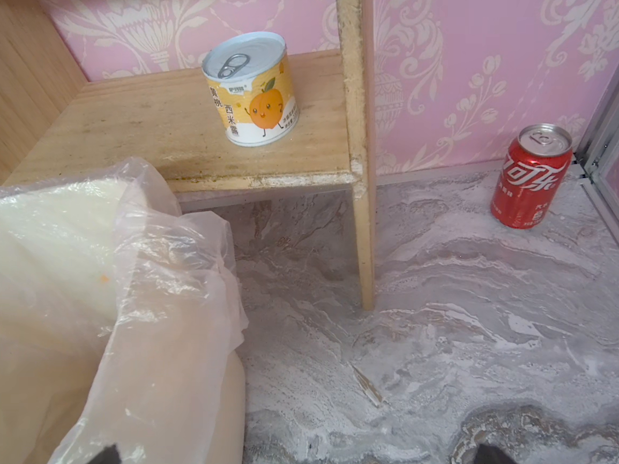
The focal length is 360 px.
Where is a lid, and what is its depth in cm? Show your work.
Position in the image: (245, 57)
Opposite edges: (203, 64), (286, 47)
Apparent span = √((286 − 203)² + (64 − 47)²) = 85 px
Physical span ≈ 7.5 cm
Distance from the camera = focal length × physical span / apparent span = 360 × 7.5 / 85 = 31.8 cm
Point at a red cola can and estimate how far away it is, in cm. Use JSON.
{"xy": [538, 159], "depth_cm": 40.4}
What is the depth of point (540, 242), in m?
0.47
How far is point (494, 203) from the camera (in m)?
0.49
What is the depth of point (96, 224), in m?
0.28
